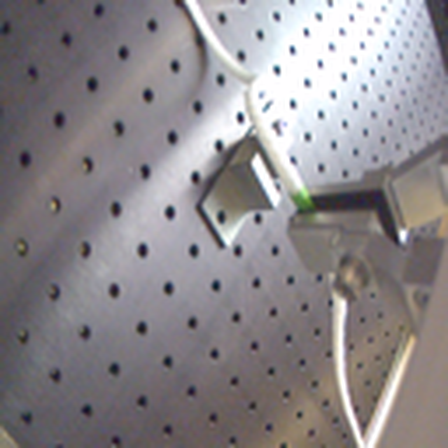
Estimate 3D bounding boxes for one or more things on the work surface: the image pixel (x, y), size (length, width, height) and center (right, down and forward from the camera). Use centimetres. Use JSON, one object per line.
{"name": "metal bracket", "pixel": [246, 183], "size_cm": [5.3, 3.0, 2.9], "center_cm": [1.4, -1.6, 23.7]}

